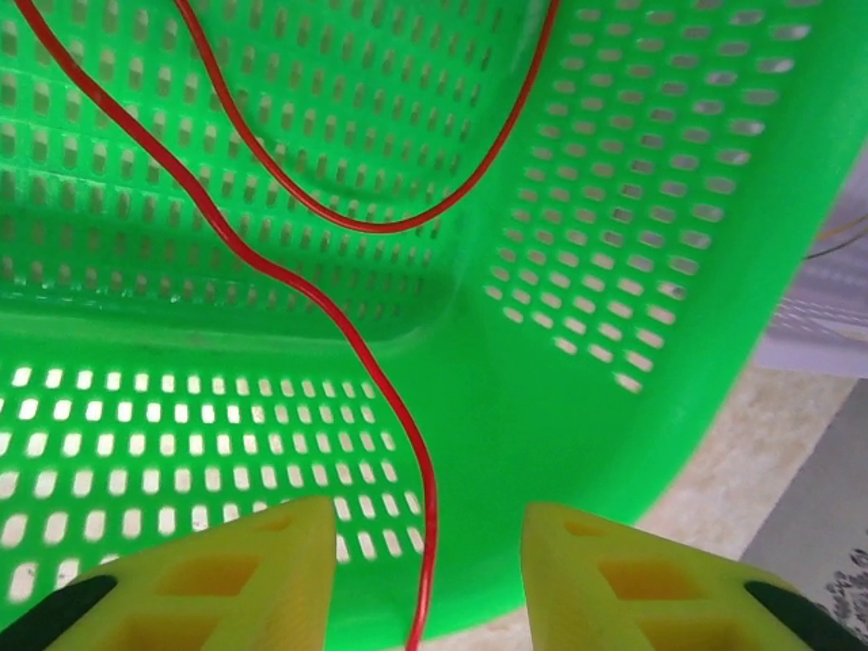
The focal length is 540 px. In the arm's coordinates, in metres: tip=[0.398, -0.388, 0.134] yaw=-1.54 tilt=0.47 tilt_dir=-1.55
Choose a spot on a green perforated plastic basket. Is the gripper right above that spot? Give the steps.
Green perforated plastic basket: at (639, 176)
Spot straight below the gripper: (282, 303)
Gap right in the picture ≈ 0.096 m
Gap up in the picture ≈ 0.044 m
Picture right, in the arm's axes = (cos(yaw), sin(yaw)) = (cos(-1.54), sin(-1.54)) = (0.031, -1.000)
Picture up, in the arm's axes = (-sin(yaw), cos(yaw)) = (1.000, 0.031)
Move = gap right * picture right + gap up * picture up = 0.096 * (0.031, -1.000) + 0.044 * (1.000, 0.031) = (0.047, -0.095) m
Goal = tip + move = (0.398, -0.388) + (0.047, -0.095) = (0.445, -0.483) m
Distance to move = sqrt(0.047^2 + (-0.095)^2) = 0.106 m
Lined up (within 0.02 m)? 0.106 >= 0.02, so no
